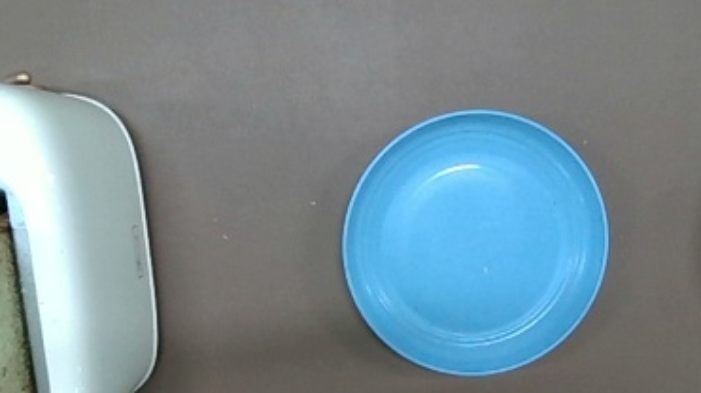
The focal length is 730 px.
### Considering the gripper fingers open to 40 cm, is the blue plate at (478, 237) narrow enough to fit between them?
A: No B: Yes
B

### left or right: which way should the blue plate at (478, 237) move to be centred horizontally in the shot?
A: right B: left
B

